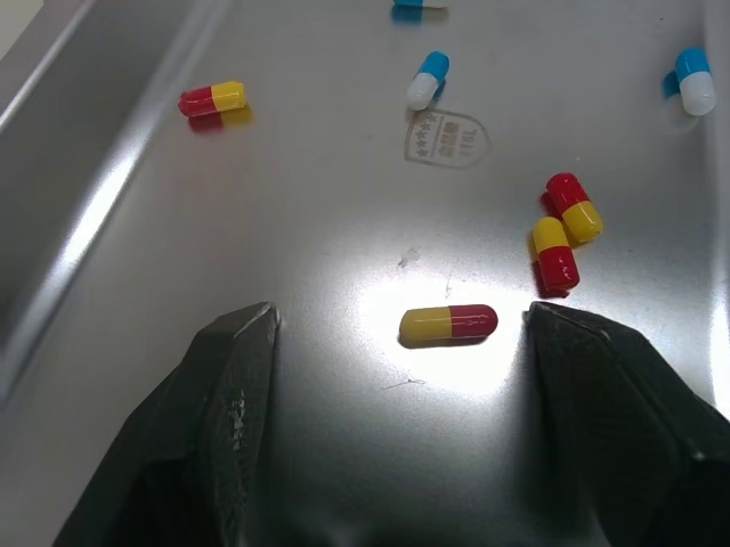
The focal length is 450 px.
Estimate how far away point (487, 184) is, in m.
0.122
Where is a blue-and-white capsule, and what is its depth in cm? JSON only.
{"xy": [692, 67], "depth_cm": 12.4}
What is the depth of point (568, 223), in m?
0.110
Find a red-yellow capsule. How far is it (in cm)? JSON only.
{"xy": [454, 321], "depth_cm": 10.0}
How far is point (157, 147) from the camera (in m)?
0.132
